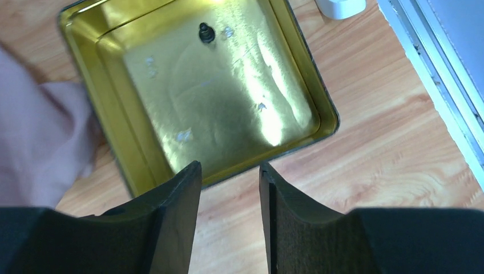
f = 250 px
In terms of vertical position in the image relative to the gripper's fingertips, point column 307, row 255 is further down.
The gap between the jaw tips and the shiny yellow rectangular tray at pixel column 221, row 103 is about 9.9 cm.
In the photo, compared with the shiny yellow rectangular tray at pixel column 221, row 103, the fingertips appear lower.
